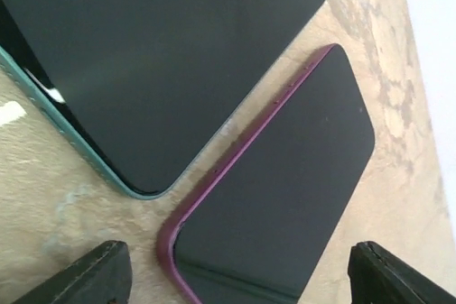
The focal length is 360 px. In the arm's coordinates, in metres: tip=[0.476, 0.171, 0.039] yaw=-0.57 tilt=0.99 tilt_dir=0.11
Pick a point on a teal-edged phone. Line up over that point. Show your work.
Teal-edged phone: pixel (145, 41)
Spot straight below the gripper: (188, 251)
Error right in the image ≈ -0.018 m
Error up in the image ≈ 0.062 m
Image right, in the arm's axes = (cos(yaw), sin(yaw)) = (cos(-0.57), sin(-0.57)) = (0.842, -0.540)
Image up, in the arm's axes = (-sin(yaw), cos(yaw)) = (0.540, 0.842)
Move = error right · image right + error up · image up = -0.018 · (0.842, -0.540) + 0.062 · (0.540, 0.842) = (0.018, 0.062) m
Target = tip + move = (0.476, 0.171) + (0.018, 0.062) = (0.494, 0.233) m
Distance to move = √(0.018² + 0.062²) = 0.065 m
Already lined up (within 0.02 m)? 0.065 ≥ 0.02, so no
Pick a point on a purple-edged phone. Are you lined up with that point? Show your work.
Purple-edged phone: pixel (282, 197)
Spot straight below the gripper: (188, 251)
Error right in the image ≈ 0.050 m
Error up in the image ≈ 0.015 m
Image right, in the arm's axes = (cos(yaw), sin(yaw)) = (cos(-0.57), sin(-0.57)) = (0.842, -0.540)
Image up, in the arm's axes = (-sin(yaw), cos(yaw)) = (0.540, 0.842)
Move = error right · image right + error up · image up = 0.050 · (0.842, -0.540) + 0.015 · (0.540, 0.842) = (0.050, -0.014) m
Target = tip + move = (0.476, 0.171) + (0.050, -0.014) = (0.526, 0.157) m
Distance to move = √(0.050² + (-0.014)²) = 0.052 m
Lined up (within 0.02 m)? 0.052 ≥ 0.02, so no
